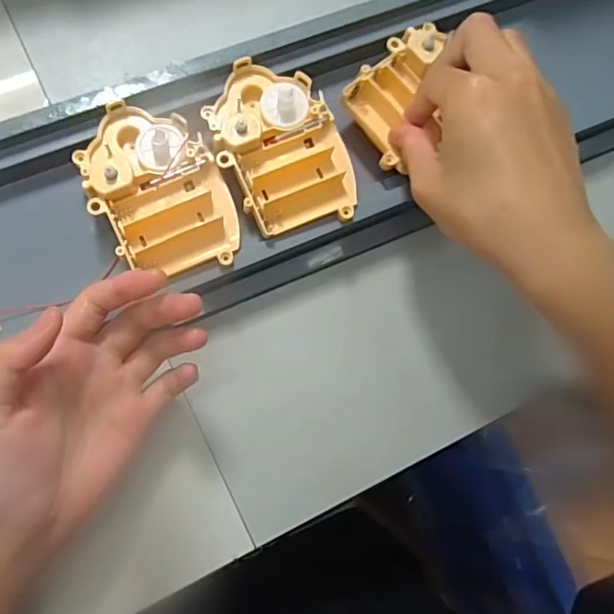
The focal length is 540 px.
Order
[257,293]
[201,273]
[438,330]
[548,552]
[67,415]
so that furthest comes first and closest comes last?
[548,552]
[438,330]
[257,293]
[201,273]
[67,415]

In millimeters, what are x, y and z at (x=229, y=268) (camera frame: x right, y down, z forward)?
(-45, -21, 301)

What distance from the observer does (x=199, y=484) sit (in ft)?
1.023

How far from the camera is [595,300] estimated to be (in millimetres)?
269

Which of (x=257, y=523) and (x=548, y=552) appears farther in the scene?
(x=548, y=552)

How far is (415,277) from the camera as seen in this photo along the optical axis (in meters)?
0.365

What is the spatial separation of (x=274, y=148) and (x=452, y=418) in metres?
0.204

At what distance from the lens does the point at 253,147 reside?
0.312 meters

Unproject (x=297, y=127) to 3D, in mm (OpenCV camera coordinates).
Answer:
(-6, -104, 319)

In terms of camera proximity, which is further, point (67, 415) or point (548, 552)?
point (548, 552)

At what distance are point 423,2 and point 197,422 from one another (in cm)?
29.5

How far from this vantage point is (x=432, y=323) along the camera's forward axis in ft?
1.198

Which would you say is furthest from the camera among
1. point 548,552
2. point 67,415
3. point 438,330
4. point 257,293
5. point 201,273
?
point 548,552

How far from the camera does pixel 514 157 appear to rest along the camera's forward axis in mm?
256

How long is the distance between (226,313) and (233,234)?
5.0 cm

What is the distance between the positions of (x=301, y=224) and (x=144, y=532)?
201 mm

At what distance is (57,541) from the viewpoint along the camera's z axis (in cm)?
23.6

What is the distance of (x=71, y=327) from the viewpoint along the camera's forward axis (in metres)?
0.242

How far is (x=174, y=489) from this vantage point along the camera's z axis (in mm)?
307

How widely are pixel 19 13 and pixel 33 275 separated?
0.167m

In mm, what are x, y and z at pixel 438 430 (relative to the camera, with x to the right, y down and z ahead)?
(84, 81, 355)

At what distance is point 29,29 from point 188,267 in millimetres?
195

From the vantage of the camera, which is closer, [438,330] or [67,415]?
[67,415]
